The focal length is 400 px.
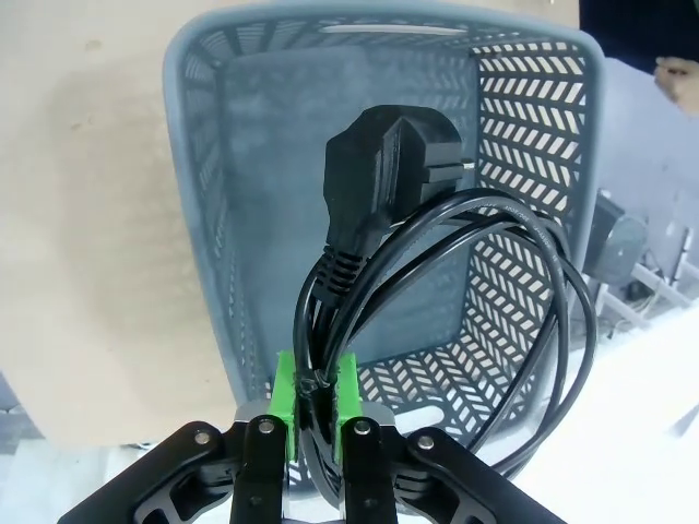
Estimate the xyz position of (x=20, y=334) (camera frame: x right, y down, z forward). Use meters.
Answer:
(-0.297, 0.058, 0.268)

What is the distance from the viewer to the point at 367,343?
0.370m

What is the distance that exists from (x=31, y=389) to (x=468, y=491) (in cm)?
41.3

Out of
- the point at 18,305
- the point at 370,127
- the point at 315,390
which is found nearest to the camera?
the point at 370,127

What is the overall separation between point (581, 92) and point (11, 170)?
0.391 metres

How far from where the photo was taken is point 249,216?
283 mm

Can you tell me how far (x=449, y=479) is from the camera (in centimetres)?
8.4

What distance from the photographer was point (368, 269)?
4.62 inches

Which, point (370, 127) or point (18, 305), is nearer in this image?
point (370, 127)

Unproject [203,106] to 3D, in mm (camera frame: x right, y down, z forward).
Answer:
(-78, -87, 190)

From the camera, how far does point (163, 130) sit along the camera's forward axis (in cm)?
24.1

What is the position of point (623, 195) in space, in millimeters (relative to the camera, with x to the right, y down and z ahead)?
(1295, -352, 1553)

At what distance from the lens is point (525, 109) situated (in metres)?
0.241

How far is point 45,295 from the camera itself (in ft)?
0.862

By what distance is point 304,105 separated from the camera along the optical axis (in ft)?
0.846

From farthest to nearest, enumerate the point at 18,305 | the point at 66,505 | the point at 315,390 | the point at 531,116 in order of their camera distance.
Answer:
the point at 66,505
the point at 18,305
the point at 531,116
the point at 315,390

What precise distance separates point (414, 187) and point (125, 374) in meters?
0.328

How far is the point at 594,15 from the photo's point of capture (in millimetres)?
508

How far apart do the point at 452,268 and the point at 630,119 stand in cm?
169.6

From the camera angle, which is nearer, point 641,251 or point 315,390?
point 315,390

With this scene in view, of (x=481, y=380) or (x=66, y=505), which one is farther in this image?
(x=66, y=505)

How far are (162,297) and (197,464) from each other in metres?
0.241

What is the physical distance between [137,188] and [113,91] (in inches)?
2.87
